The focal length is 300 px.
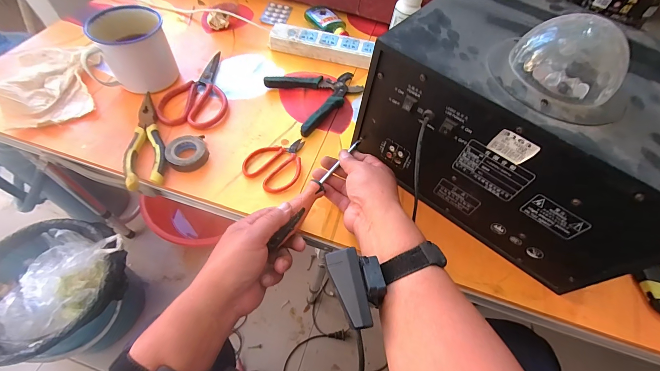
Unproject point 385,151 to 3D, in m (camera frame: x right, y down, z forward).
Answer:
(0.078, -0.048, 0.423)

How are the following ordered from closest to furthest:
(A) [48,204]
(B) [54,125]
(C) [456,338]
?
(C) [456,338]
(B) [54,125]
(A) [48,204]

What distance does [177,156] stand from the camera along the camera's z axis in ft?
1.402

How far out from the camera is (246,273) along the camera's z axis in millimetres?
295

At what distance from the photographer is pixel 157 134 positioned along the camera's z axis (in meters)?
0.449

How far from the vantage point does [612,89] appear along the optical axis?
27.4 centimetres

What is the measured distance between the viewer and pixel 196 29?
61.3 centimetres

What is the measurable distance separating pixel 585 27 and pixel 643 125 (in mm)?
114

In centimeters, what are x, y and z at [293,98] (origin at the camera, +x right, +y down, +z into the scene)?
(-6.5, -15.3, 52.6)

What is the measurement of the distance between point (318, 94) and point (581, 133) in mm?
382

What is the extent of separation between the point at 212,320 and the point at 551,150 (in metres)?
0.354

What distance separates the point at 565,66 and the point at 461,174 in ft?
0.472

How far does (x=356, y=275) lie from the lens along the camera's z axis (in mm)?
267

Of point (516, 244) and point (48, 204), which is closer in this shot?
point (516, 244)

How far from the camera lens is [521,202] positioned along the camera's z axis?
331 millimetres

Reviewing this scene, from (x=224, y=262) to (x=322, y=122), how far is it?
29.0 centimetres

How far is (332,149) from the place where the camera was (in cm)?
47.4

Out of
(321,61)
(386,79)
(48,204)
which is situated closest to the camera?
(386,79)

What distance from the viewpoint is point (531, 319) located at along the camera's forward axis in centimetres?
37.9

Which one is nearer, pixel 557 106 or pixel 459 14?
pixel 557 106

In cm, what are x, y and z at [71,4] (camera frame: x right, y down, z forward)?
(-70.5, -49.3, 81.0)

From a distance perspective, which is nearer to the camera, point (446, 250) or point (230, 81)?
point (446, 250)

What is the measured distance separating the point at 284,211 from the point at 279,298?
0.601 meters
